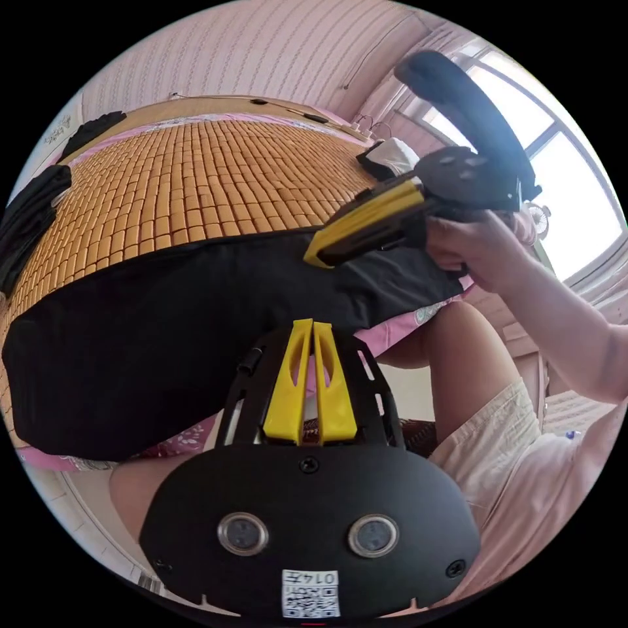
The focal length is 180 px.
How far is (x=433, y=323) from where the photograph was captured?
39.1 cm

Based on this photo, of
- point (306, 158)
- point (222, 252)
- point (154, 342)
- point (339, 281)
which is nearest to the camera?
point (154, 342)

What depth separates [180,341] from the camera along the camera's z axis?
0.152 meters

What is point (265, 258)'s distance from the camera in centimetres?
21.9

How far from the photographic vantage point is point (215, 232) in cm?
21.4

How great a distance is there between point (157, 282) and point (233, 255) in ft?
0.313

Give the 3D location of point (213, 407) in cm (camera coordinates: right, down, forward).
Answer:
(-10.2, 8.7, 15.5)

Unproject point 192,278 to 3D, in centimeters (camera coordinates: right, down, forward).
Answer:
(-13.6, -4.6, 17.4)

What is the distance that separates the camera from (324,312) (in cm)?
22.5

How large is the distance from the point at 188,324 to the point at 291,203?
265mm

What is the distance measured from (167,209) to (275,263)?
0.665ft

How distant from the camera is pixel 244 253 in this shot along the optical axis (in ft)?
0.692

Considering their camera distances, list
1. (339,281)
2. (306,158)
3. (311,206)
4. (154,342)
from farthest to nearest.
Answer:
(306,158) → (311,206) → (339,281) → (154,342)

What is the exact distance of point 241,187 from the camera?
0.269 m

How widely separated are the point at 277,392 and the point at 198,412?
0.140m

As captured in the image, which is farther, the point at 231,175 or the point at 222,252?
the point at 231,175

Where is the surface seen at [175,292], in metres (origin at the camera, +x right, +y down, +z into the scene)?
(-0.149, -0.029, 0.161)

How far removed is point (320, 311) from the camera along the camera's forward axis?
223 millimetres

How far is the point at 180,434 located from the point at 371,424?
197 mm

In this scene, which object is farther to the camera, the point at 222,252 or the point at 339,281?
the point at 339,281

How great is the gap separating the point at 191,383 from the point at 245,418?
0.127 m

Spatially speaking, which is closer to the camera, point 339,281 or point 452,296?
point 339,281

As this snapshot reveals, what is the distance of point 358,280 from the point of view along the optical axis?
264mm
